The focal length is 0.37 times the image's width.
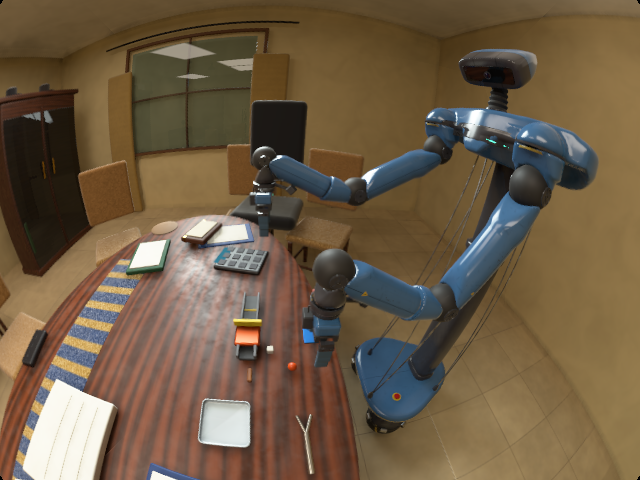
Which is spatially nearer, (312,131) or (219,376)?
(219,376)

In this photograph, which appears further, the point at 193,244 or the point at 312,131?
the point at 312,131

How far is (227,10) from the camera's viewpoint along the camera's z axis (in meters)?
2.102

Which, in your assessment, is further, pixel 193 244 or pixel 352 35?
pixel 352 35

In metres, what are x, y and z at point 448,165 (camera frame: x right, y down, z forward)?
(1.914, -1.110, 3.098)

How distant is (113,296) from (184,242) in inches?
19.77

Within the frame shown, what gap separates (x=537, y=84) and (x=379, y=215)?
302.1 centimetres

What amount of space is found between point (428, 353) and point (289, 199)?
5.458 ft

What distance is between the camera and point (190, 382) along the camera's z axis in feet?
1.714

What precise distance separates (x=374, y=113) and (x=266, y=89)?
5.348 ft

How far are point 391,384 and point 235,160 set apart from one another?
2.135 meters

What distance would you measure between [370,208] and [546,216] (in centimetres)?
281.5

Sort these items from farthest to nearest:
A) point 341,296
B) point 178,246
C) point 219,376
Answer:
1. point 178,246
2. point 219,376
3. point 341,296

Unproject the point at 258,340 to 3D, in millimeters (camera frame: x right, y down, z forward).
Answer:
(-184, 301, 658)

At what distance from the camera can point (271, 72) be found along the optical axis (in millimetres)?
2618

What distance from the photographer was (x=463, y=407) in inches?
43.92

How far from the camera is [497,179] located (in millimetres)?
650

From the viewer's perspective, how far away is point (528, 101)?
4.973 ft

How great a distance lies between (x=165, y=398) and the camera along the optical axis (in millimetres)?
456

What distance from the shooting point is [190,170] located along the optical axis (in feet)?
10.658

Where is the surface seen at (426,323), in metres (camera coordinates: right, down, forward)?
(0.910, 0.713, 1.823)

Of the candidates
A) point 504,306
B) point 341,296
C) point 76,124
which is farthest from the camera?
point 76,124

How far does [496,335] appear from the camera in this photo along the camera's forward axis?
165.5cm
